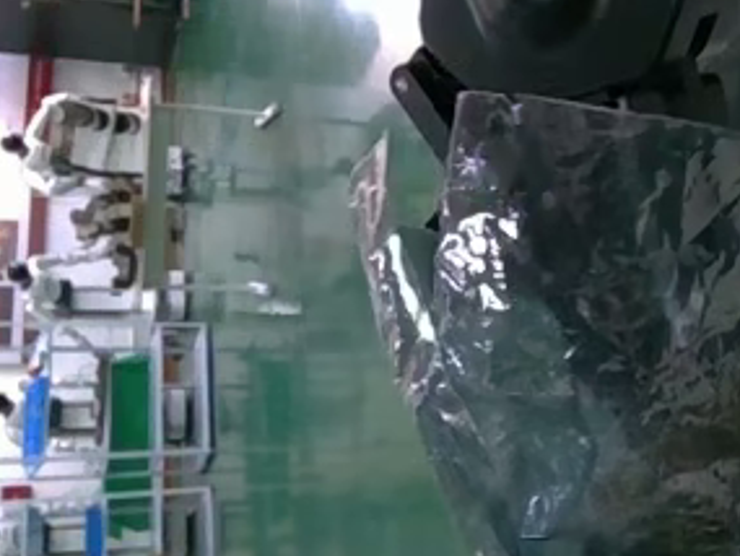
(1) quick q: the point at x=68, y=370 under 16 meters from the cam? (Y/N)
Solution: Y
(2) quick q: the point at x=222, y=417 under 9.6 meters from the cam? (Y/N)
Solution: Y
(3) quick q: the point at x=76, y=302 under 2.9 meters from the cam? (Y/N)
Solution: N
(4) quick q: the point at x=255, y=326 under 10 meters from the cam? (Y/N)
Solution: Y
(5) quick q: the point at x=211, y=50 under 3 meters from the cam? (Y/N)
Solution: N
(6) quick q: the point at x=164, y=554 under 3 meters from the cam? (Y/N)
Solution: N
